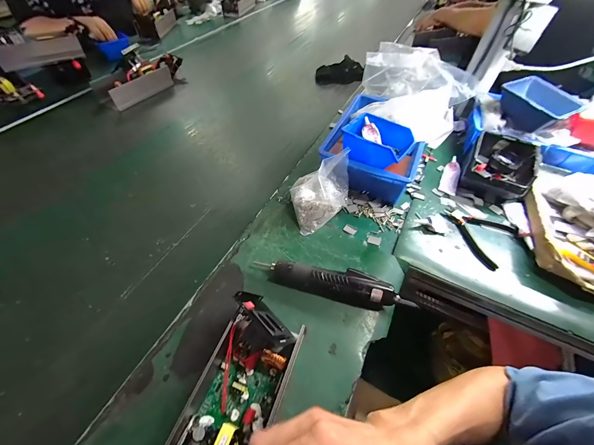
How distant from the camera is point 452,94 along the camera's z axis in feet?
2.043

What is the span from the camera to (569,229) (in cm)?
48.3

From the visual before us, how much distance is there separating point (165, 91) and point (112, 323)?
768 millimetres

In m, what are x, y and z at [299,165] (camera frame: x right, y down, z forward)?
(0.006, -0.142, 0.641)

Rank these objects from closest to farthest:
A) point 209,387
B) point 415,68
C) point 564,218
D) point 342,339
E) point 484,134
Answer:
point 209,387, point 342,339, point 564,218, point 484,134, point 415,68

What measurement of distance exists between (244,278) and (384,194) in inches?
13.26

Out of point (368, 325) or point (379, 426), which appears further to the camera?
point (368, 325)

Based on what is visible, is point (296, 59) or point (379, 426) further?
point (296, 59)

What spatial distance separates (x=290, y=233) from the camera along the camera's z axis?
0.518m

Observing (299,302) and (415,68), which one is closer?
(299,302)

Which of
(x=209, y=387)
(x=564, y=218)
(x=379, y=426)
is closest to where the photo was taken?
(x=379, y=426)

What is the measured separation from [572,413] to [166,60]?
120.8 cm

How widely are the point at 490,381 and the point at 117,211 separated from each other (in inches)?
48.91

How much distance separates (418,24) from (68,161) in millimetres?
1525

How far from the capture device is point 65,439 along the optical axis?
0.349 meters

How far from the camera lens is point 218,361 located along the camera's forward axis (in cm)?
35.9

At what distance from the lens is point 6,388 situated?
352 mm

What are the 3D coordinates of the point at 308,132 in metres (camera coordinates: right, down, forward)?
(0.046, -0.372, 1.068)

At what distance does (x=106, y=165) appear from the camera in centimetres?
102.1

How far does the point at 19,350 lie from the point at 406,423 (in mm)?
534

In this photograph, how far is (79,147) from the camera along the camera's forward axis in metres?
0.950

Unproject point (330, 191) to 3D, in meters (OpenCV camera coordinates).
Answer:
(0.064, -0.060, 0.500)

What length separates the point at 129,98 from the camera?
2.609 feet
